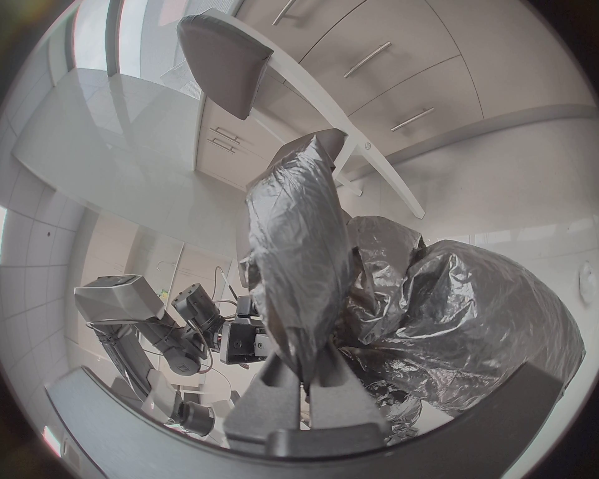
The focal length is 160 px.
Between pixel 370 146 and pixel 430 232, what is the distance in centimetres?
35.2

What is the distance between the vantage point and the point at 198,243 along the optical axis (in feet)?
2.864

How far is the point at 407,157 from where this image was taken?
1.845ft

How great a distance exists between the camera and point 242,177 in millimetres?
906

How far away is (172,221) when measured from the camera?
2.615 feet

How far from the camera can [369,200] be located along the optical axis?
2.244 ft

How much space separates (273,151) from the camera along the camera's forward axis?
2.173 ft

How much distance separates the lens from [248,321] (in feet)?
0.640

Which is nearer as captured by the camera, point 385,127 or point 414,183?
point 385,127

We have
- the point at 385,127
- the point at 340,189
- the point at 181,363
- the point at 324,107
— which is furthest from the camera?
the point at 340,189

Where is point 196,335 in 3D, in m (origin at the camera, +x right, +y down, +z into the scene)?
(-0.160, 0.149, 0.202)

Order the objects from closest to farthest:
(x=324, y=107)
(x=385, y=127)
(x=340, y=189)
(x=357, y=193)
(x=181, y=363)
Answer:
(x=181, y=363) → (x=324, y=107) → (x=385, y=127) → (x=357, y=193) → (x=340, y=189)

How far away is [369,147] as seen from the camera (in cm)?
28.6

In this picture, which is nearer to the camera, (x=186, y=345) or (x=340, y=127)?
(x=186, y=345)

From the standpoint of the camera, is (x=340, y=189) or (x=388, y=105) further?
(x=340, y=189)

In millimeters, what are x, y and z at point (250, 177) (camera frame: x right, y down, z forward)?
(-292, -365, 902)

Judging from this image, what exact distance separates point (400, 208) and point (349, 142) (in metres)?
0.407

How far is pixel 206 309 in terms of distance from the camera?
8.16 inches

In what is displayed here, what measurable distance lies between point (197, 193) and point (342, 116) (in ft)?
3.178

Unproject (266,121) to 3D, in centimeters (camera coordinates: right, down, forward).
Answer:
(-11.2, -40.1, 46.7)

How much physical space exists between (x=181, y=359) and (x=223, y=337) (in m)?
0.123

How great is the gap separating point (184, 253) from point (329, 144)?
246.7cm

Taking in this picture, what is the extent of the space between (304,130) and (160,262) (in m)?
2.576
